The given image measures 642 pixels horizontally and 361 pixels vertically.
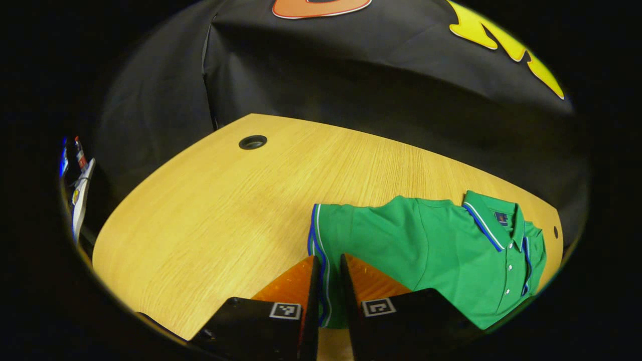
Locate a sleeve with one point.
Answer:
(321,250)

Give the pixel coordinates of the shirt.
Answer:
(441, 256)

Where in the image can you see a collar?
(489,220)

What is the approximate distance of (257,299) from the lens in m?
0.070

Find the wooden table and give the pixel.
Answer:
(210, 211)
